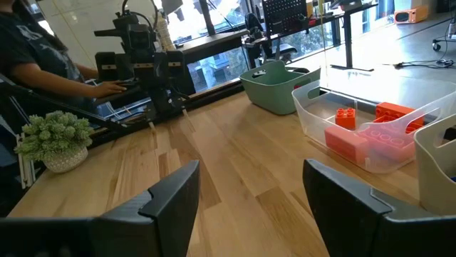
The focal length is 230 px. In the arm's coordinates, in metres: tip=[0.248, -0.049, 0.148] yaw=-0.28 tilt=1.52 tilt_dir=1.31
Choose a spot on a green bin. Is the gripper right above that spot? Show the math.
Green bin: at (269, 88)
Going straight down, the gripper lands: below the image
Error right in the image ≈ 0.050 m
Error up in the image ≈ 0.398 m
Image right, in the arm's axes = (cos(yaw), sin(yaw)) = (cos(-0.28), sin(-0.28)) = (0.961, -0.276)
Image up, in the arm's axes = (-sin(yaw), cos(yaw)) = (0.276, 0.961)
Move = error right × image right + error up × image up = 0.050 × (0.961, -0.276) + 0.398 × (0.276, 0.961) = (0.158, 0.369) m
Goal = tip + move = (0.248, -0.049) + (0.158, 0.369) = (0.406, 0.320) m
Distance to move = √(0.158² + 0.369²) = 0.401 m
Lined up (within 0.02 m)? 0.401 ≥ 0.02, so no
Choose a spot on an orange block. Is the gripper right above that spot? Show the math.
Orange block: at (345, 115)
Going straight down, the gripper lands: below the image
Error right in the image ≈ 0.161 m
Error up in the image ≈ 0.292 m
Image right, in the arm's axes = (cos(yaw), sin(yaw)) = (cos(-0.28), sin(-0.28)) = (0.961, -0.276)
Image up, in the arm's axes = (-sin(yaw), cos(yaw)) = (0.276, 0.961)
Move = error right × image right + error up × image up = 0.161 × (0.961, -0.276) + 0.292 × (0.276, 0.961) = (0.235, 0.236) m
Goal = tip + move = (0.248, -0.049) + (0.235, 0.236) = (0.483, 0.187) m
Distance to move = √(0.235² + 0.236²) = 0.333 m
Lined up (within 0.02 m)? 0.333 ≥ 0.02, so no
